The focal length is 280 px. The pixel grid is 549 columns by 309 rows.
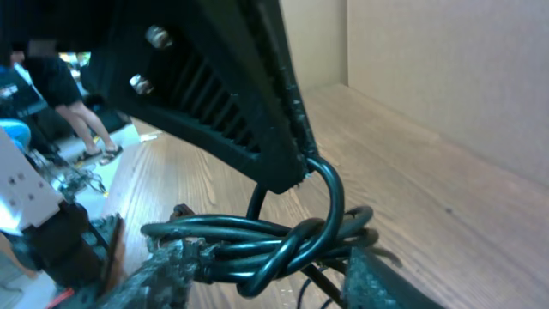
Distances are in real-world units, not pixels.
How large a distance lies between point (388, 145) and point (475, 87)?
20.1 centimetres

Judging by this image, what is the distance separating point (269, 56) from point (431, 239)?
44.1cm

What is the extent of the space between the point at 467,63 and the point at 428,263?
0.399 metres

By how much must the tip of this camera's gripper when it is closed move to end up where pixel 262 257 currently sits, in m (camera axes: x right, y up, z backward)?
(-0.003, -0.001, 0.001)

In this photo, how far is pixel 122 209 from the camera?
0.633 meters

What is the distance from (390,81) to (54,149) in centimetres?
363.4

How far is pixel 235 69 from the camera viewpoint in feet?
0.259

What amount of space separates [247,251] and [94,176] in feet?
9.726

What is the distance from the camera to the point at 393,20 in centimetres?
70.8

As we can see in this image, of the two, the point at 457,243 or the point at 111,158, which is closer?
the point at 457,243

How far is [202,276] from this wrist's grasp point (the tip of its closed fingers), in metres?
0.026

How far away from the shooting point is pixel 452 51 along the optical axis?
567 millimetres

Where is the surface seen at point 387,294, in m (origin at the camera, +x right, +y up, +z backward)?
(0.026, -0.033, -0.064)

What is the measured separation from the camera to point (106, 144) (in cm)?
275.3

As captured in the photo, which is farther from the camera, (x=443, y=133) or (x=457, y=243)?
(x=443, y=133)

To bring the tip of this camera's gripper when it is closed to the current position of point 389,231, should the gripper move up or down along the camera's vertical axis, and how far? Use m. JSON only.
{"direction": "down", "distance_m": 0.092}

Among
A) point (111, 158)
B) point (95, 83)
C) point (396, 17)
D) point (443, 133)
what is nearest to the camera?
point (95, 83)

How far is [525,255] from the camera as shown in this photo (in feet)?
1.229

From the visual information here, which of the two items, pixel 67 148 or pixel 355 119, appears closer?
pixel 355 119

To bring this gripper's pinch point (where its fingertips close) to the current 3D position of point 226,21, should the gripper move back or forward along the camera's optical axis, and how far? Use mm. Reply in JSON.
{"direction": "back", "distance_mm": 19}

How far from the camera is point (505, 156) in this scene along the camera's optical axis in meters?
0.515

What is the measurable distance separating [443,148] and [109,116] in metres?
3.322

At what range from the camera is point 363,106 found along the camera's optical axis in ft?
2.808

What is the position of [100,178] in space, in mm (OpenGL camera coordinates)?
(-1564, -229, -2524)

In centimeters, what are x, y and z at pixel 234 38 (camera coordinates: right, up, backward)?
(-1.0, 3.2, -7.7)

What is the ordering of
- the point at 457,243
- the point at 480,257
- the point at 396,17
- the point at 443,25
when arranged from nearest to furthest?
the point at 480,257 < the point at 457,243 < the point at 443,25 < the point at 396,17

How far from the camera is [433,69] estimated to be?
0.624m
